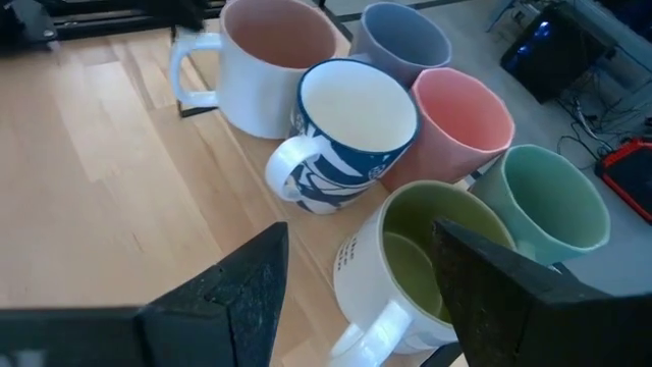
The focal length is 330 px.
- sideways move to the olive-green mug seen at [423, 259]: 7.1 cm right
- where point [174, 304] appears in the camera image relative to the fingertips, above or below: below
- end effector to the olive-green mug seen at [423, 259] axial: 14.1 cm
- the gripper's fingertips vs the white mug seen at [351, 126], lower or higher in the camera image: lower
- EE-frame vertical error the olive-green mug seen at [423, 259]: 10.1 cm down
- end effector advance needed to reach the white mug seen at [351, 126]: 10.6 cm
